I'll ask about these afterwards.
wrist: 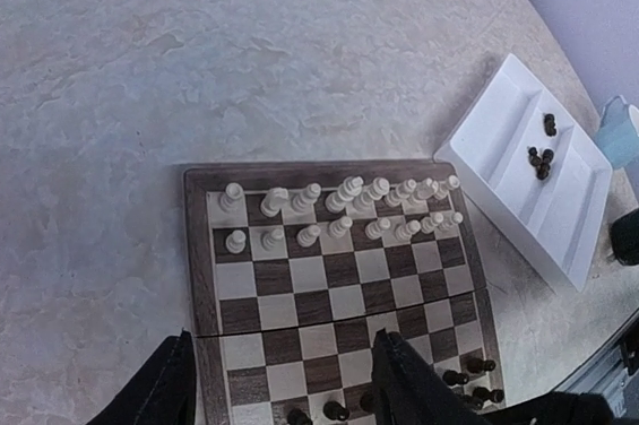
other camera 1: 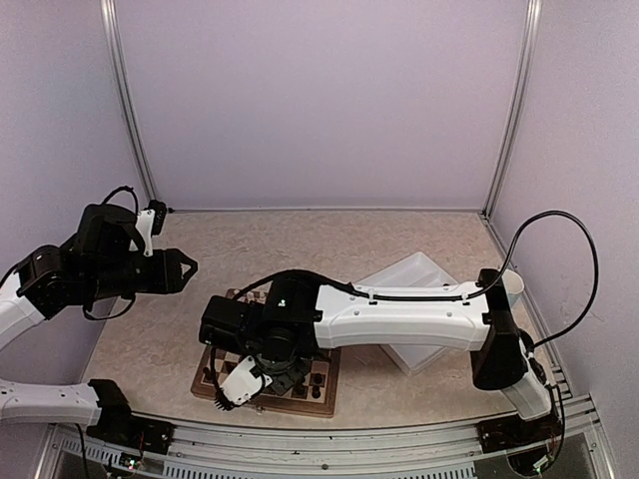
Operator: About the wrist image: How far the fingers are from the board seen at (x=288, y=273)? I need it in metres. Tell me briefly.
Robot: 0.233 metres away.
